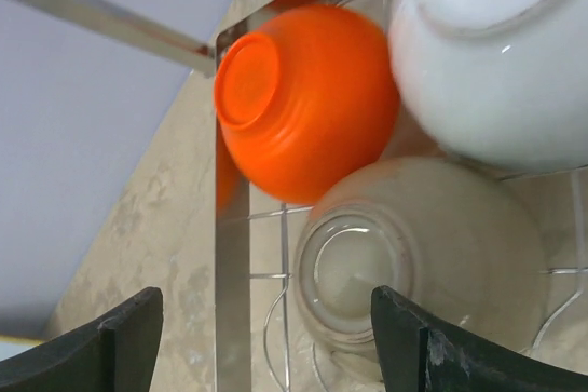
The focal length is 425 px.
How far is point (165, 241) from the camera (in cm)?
45.0
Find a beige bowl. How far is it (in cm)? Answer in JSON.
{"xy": [414, 258], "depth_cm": 14.7}
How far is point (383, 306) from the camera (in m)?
0.14
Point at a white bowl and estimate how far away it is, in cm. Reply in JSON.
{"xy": [501, 63], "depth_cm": 13.2}
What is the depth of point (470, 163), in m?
0.17
